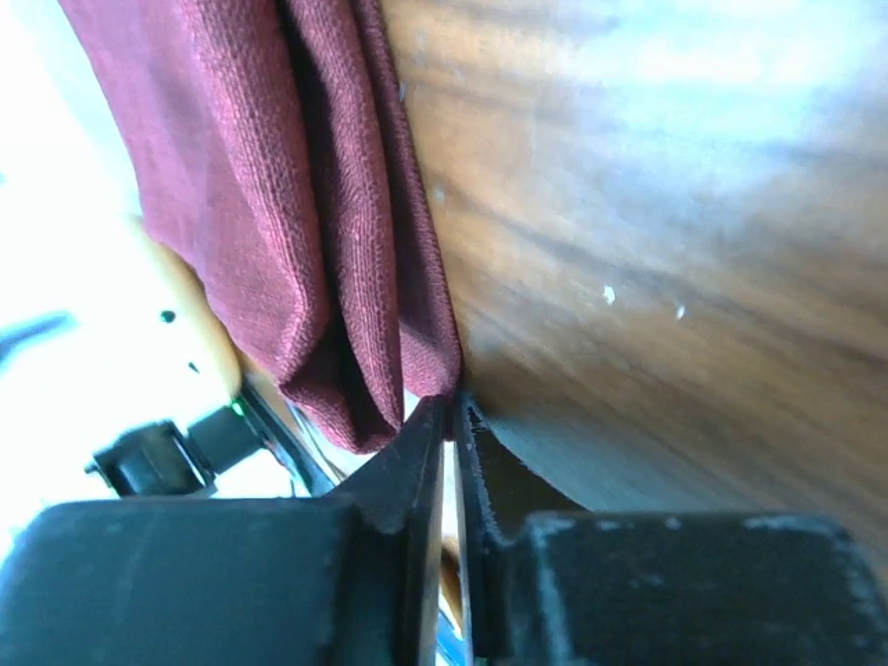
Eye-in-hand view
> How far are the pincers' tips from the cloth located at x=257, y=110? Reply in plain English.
3.4in.
